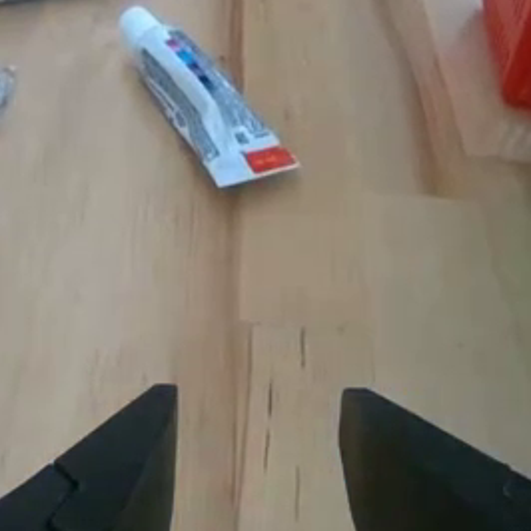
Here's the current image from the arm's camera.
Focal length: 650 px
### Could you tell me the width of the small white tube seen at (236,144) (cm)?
2.7

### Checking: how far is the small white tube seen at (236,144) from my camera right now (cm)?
23.8

